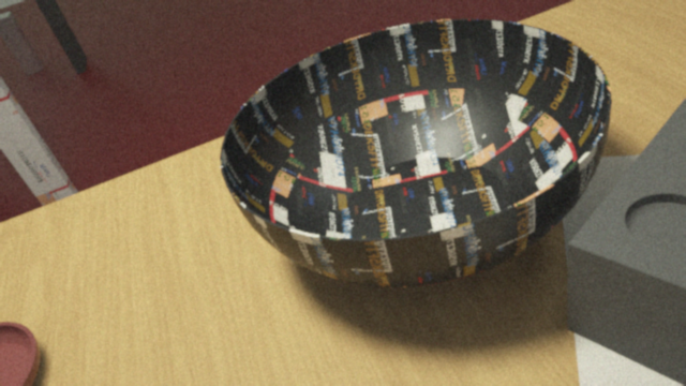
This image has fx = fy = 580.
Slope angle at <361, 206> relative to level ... 0°
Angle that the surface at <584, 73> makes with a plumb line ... 6°
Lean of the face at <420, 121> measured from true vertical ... 50°
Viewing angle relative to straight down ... 52°
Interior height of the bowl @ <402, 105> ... 8.5 cm
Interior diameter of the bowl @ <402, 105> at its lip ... 23.2 cm
